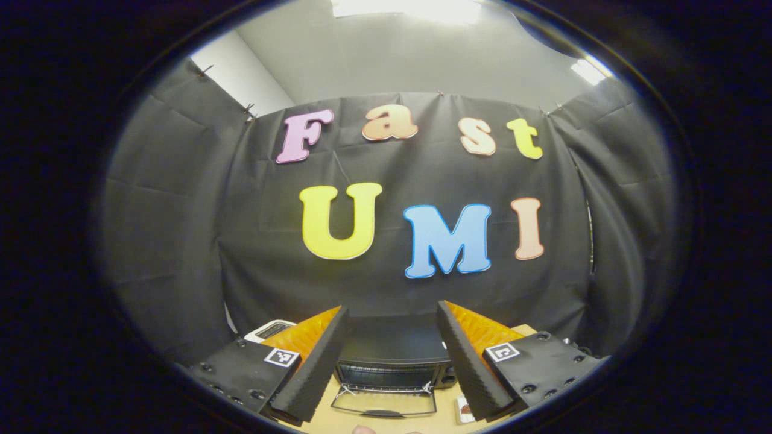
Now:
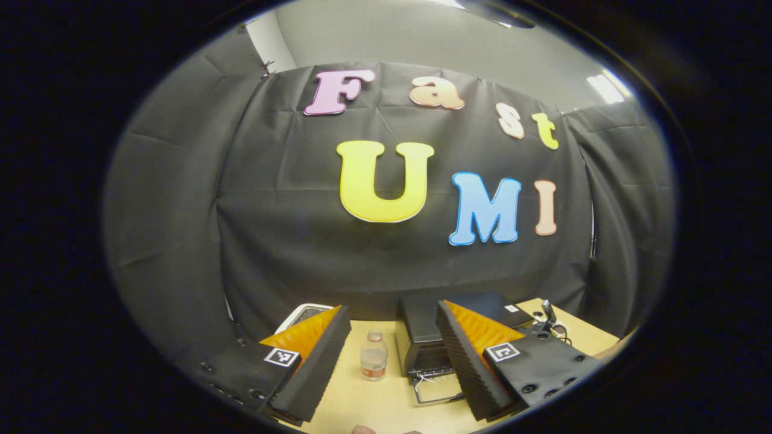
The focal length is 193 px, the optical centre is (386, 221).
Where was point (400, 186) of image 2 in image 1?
[350, 227]
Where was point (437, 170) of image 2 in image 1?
[390, 205]
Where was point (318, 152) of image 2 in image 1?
[286, 198]
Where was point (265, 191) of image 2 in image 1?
[251, 232]
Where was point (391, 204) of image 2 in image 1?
[344, 243]
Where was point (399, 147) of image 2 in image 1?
[349, 189]
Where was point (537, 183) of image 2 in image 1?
[514, 203]
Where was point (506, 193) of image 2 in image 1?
[470, 220]
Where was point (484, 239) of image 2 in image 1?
[446, 270]
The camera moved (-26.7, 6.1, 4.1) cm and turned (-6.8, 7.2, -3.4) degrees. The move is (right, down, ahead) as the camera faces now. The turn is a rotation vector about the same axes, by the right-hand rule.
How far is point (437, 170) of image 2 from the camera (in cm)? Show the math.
Same point in image 1: (390, 205)
Lens distortion: too large to triangulate
Estimated depth ≈ 68.9 cm
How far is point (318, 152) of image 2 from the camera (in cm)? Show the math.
Same point in image 1: (286, 198)
Lens distortion: too large to triangulate
Estimated depth ≈ 65.0 cm
